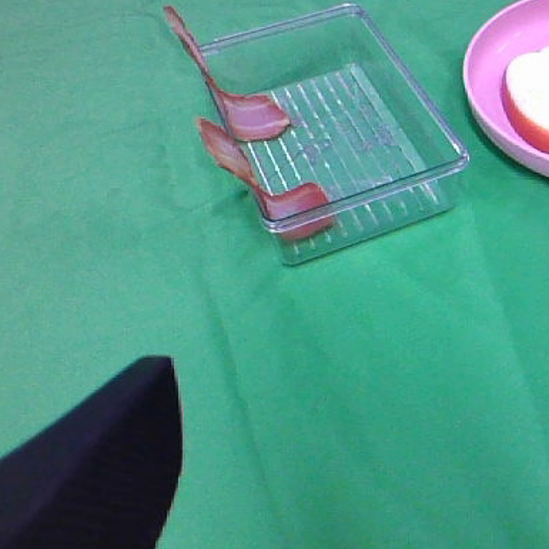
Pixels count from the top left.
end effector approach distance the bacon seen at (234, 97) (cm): 43.6
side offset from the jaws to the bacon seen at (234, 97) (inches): 4.2 to the left
